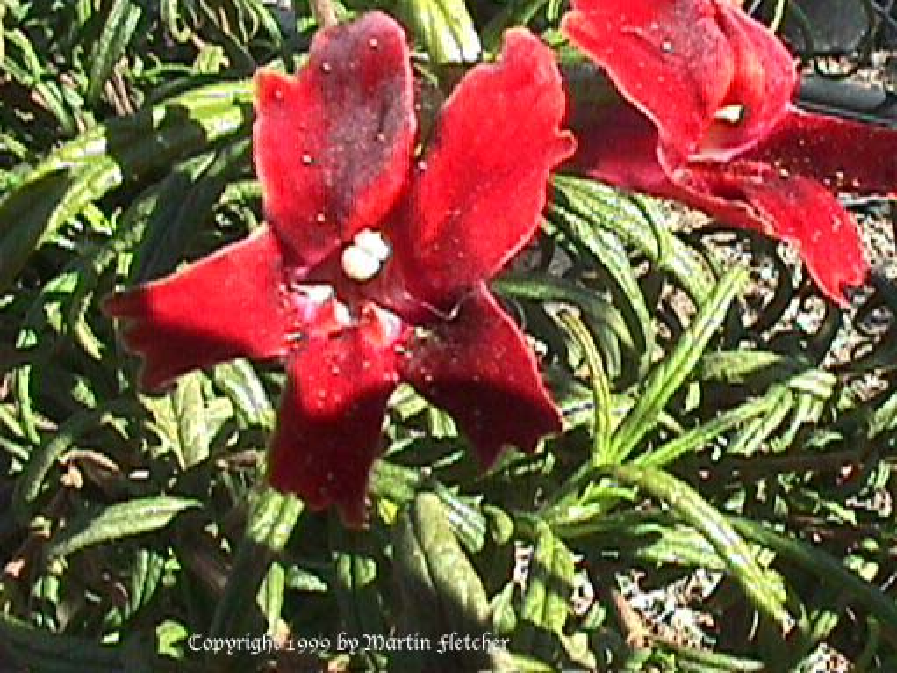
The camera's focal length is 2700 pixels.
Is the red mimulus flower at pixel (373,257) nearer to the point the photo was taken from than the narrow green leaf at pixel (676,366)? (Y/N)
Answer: Y
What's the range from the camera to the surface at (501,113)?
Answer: 22.9 cm
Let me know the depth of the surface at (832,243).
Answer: 25.3 cm
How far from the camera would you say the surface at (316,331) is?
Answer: 24.8 cm
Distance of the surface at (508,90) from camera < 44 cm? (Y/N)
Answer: Y
